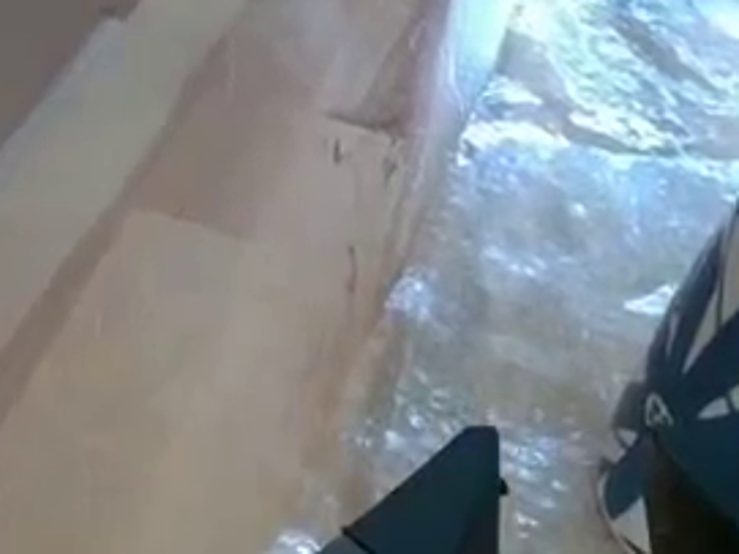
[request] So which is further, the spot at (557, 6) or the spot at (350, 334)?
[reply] spot at (557, 6)
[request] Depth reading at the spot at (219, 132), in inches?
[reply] 13.8
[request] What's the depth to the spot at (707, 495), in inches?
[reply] 3.2
